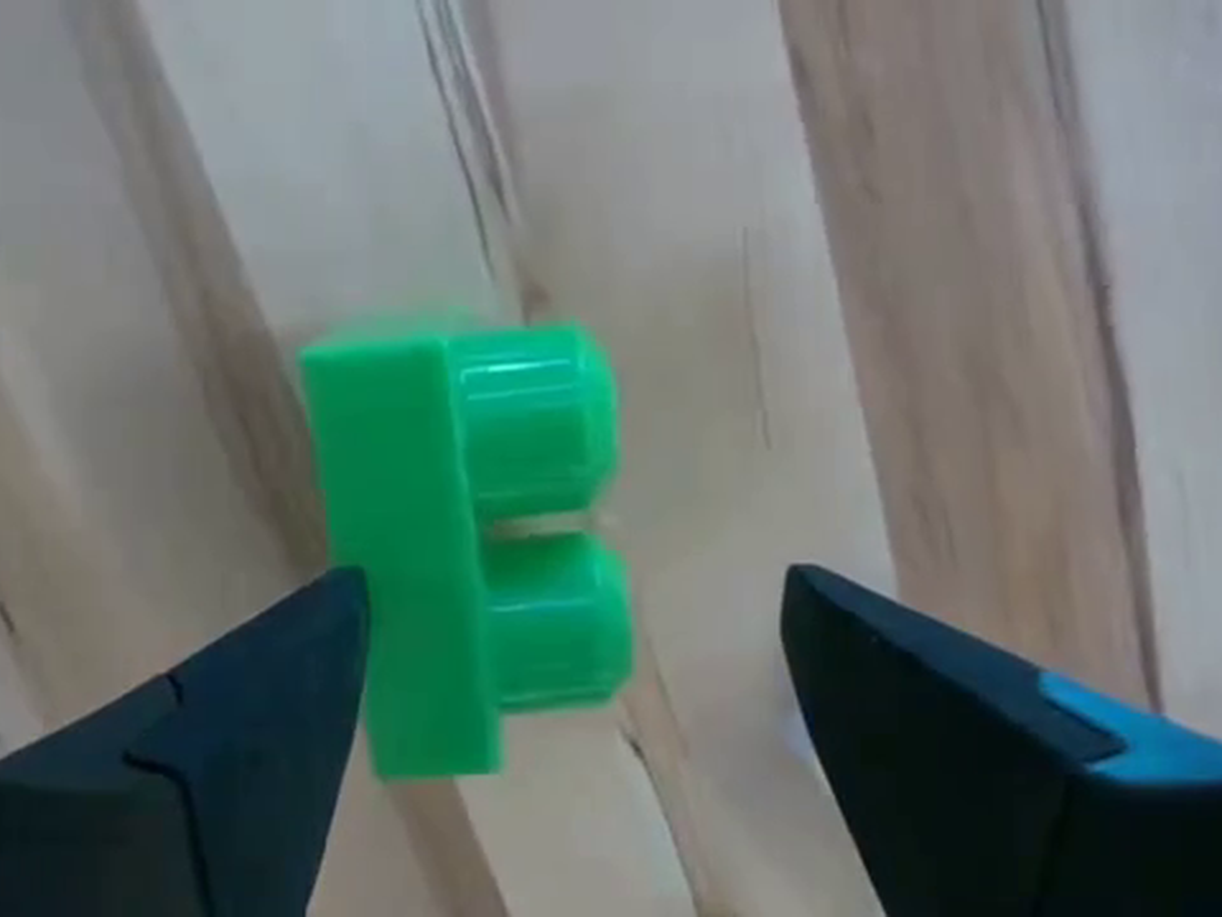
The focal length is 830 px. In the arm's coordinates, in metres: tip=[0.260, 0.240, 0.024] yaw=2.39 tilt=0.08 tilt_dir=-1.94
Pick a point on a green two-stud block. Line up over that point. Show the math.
Green two-stud block: pixel (462, 551)
Where the gripper would land: (580, 593)
Error right in the picture ≈ -0.015 m
Error up in the picture ≈ 0.008 m
Picture right, in the arm's axes = (cos(yaw), sin(yaw)) = (cos(2.39), sin(2.39)) = (-0.731, 0.683)
Picture up, in the arm's axes = (-sin(yaw), cos(yaw)) = (-0.683, -0.731)
Move = error right * picture right + error up * picture up = -0.015 * (-0.731, 0.683) + 0.008 * (-0.683, -0.731) = (0.006, -0.016) m
Target = tip + move = (0.260, 0.240) + (0.006, -0.016) = (0.266, 0.224) m
Length of the move = sqrt(0.006^2 + (-0.016)^2) = 0.017 m
Lined up to begin with (within 0.02 m)? 0.017 < 0.02, so yes
